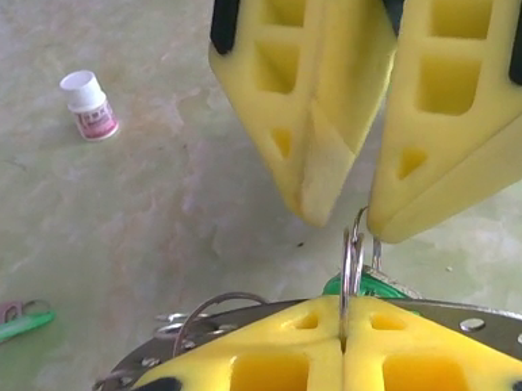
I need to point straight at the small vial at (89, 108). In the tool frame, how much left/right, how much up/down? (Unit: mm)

Left: 196 mm, down: 114 mm.

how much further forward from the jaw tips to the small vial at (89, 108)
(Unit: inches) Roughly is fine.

Approx. 11 in.

